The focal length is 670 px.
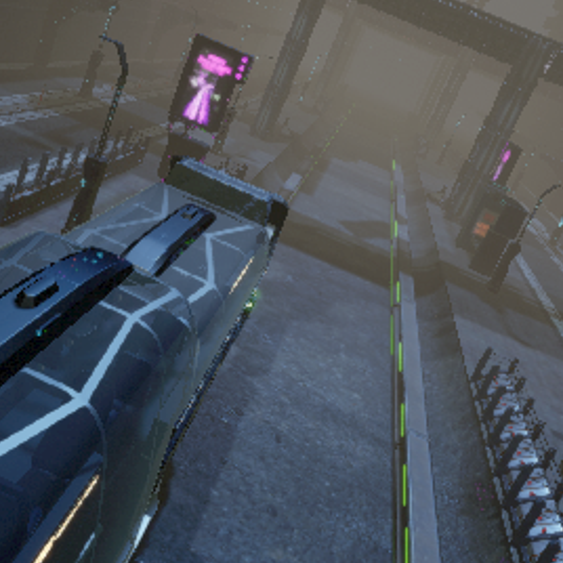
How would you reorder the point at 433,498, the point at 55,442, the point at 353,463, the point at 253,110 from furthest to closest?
the point at 253,110, the point at 353,463, the point at 433,498, the point at 55,442

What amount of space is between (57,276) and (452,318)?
21714 mm

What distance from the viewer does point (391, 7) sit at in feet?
126

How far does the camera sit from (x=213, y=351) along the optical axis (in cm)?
993

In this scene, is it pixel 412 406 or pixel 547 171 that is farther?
pixel 547 171

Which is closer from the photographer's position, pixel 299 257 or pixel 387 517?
pixel 387 517

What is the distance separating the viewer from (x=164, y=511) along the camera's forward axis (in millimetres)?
13120

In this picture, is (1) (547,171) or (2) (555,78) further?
(1) (547,171)

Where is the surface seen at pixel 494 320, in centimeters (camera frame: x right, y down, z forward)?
(867, 144, 2759)

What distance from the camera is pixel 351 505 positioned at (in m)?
15.4

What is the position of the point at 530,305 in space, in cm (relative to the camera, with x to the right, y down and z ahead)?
(1166, 97, 3169)

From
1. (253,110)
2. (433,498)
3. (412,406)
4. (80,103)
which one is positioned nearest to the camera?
(433,498)

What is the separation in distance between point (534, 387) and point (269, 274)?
33.0 ft

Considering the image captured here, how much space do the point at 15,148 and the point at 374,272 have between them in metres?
16.1

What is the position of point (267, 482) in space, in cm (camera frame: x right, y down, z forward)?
(-29, 423, 1501)

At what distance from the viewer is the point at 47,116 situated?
94.9ft

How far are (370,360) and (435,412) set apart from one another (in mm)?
2910

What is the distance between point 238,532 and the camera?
13.4m

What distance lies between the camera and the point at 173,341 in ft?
32.2

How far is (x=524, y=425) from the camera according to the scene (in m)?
18.1

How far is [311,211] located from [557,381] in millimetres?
16179

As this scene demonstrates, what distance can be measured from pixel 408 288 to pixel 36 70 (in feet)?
77.0

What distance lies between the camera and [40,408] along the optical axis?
7.81 meters
